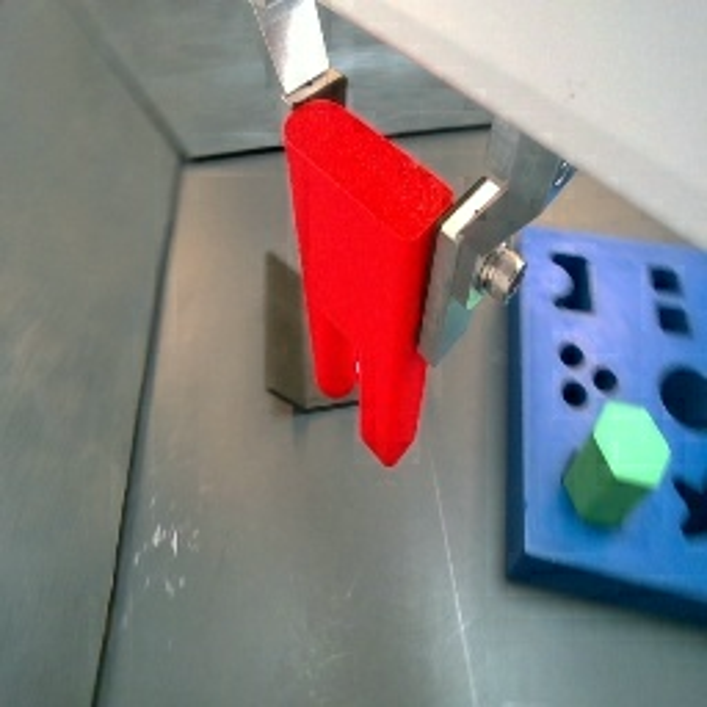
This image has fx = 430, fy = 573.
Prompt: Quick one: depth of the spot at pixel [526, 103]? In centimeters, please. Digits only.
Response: 6.7

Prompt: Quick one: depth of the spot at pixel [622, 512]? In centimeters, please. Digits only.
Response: 25.8

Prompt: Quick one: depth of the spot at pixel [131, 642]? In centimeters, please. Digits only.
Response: 30.4

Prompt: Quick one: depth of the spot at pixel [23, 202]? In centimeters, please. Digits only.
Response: 37.8

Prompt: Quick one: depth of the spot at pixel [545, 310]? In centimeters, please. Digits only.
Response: 35.2

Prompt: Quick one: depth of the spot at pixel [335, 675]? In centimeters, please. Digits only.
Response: 28.9

